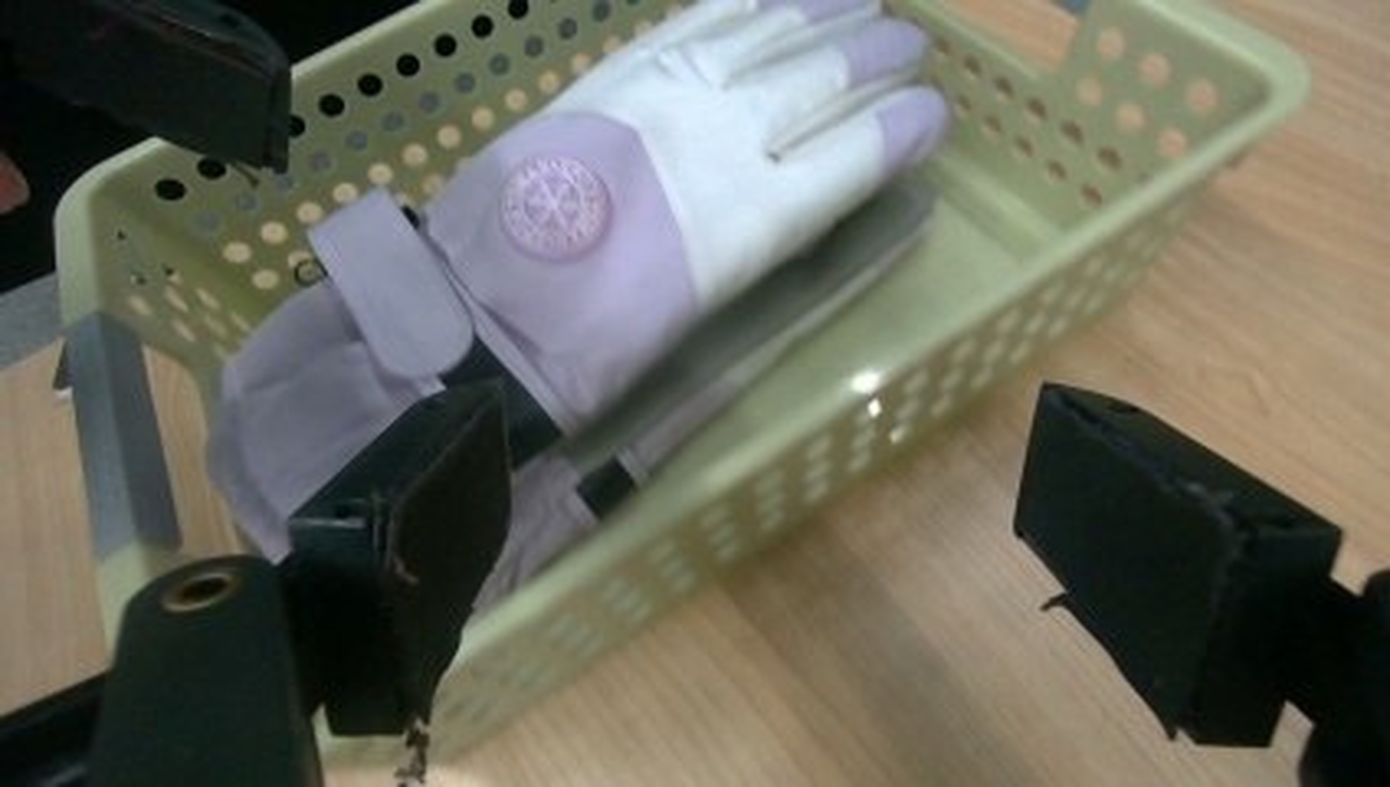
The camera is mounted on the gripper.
position of the round embroidered badge wrt camera, x right, y forward, z up, units cm?
Answer: (-3.8, 19.4, 5.5)
Using a camera-centered coordinate system with x right, y forward, z up, where is the white-and-lilac glove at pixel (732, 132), in cm?
Answer: (1.1, 20.1, 7.3)
